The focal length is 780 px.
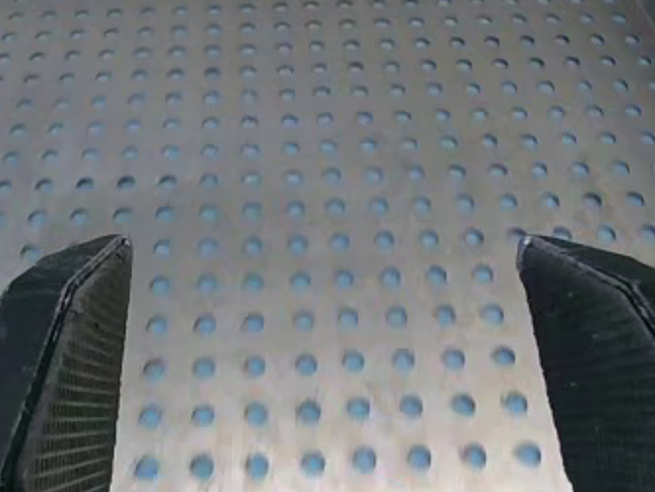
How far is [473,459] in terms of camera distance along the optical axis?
203mm

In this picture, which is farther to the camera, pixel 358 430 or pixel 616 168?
pixel 616 168

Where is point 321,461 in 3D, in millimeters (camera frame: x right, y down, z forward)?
(-2, 54, 199)

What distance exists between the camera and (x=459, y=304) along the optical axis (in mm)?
229

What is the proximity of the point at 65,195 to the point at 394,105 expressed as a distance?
11.8cm

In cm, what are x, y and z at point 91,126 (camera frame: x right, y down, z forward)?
(-8.3, -4.1, 26.0)

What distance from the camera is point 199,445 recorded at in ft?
0.650

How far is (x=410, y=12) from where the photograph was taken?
0.307m

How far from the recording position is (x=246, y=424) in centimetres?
20.3

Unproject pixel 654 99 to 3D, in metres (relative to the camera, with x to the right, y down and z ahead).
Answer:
(0.115, -0.052, 0.283)

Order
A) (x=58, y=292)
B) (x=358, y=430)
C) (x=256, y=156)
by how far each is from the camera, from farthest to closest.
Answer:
(x=256, y=156) > (x=358, y=430) > (x=58, y=292)

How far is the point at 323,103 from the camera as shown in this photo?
272 millimetres

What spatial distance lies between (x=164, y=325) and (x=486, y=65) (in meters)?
0.156

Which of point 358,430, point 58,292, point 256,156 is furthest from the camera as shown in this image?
point 256,156

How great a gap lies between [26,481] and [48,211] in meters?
0.190

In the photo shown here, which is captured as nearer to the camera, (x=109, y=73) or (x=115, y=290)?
(x=115, y=290)

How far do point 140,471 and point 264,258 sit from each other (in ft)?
0.233

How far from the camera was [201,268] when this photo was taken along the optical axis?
0.228 m

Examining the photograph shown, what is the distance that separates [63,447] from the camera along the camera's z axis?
0.068m

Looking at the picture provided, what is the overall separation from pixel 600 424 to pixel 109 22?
25.9 centimetres

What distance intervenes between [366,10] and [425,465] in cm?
18.2

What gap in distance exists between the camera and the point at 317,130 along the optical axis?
264 mm

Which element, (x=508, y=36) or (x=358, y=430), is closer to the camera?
(x=358, y=430)
